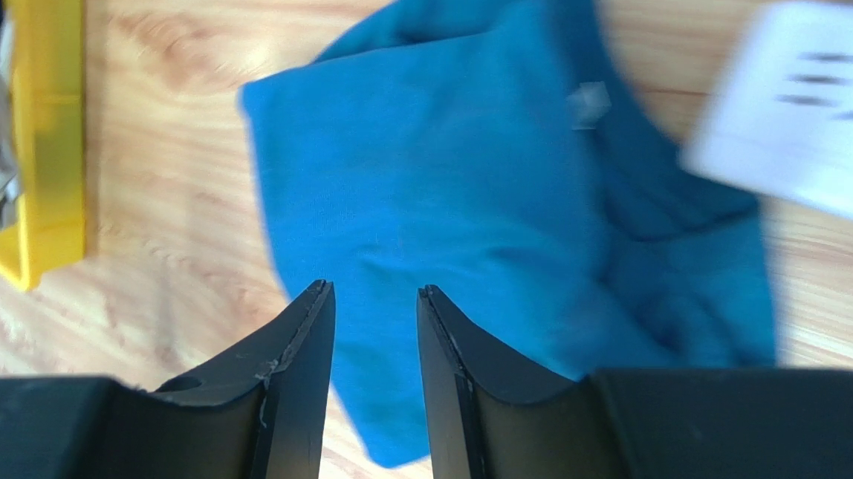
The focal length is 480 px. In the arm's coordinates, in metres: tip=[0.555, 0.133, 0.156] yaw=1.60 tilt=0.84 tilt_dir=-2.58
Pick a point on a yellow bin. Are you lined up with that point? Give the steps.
Yellow bin: pixel (44, 136)
Spot straight below the gripper: (481, 234)
Gap right in the image ≈ -0.396 m
Gap up in the image ≈ 0.059 m
Image right, in the arm's axes = (cos(yaw), sin(yaw)) = (cos(1.60), sin(1.60)) = (-0.029, 1.000)
Image up, in the arm's axes = (-sin(yaw), cos(yaw)) = (-1.000, -0.029)
Move = gap right × image right + gap up × image up = -0.396 × (-0.029, 1.000) + 0.059 × (-1.000, -0.029) = (-0.048, -0.398) m
Target = tip + move = (0.555, 0.133) + (-0.048, -0.398) = (0.507, -0.265) m
Distance to move = √((-0.048)² + (-0.398)²) = 0.401 m
Lined up (within 0.02 m)? 0.401 ≥ 0.02, so no
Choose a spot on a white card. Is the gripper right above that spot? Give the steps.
White card: pixel (786, 103)
Spot straight below the gripper: (481, 234)
Gap right in the image ≈ 0.108 m
Gap up in the image ≈ 0.056 m
Image right, in the arm's axes = (cos(yaw), sin(yaw)) = (cos(1.60), sin(1.60)) = (-0.029, 1.000)
Image up, in the arm's axes = (-sin(yaw), cos(yaw)) = (-1.000, -0.029)
Move = gap right × image right + gap up × image up = 0.108 × (-0.029, 1.000) + 0.056 × (-1.000, -0.029) = (-0.059, 0.106) m
Target = tip + move = (0.555, 0.133) + (-0.059, 0.106) = (0.496, 0.239) m
Distance to move = √((-0.059)² + 0.106²) = 0.121 m
Lined up (within 0.02 m)? 0.121 ≥ 0.02, so no
